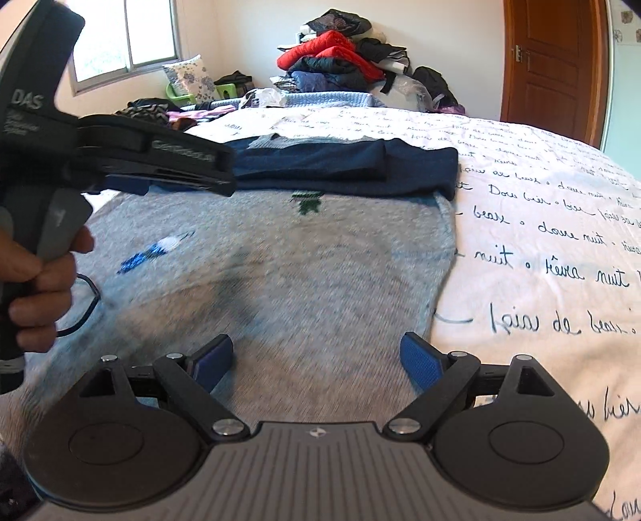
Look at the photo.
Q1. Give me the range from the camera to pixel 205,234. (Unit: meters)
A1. About 0.256 m

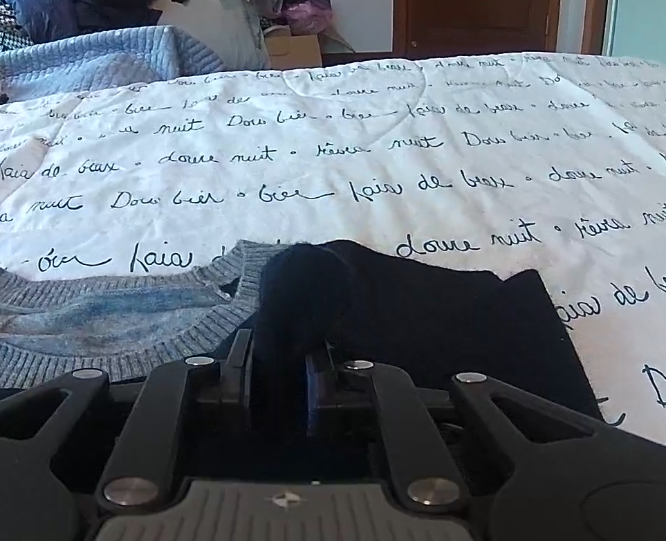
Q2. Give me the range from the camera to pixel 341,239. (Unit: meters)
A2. About 0.282 m

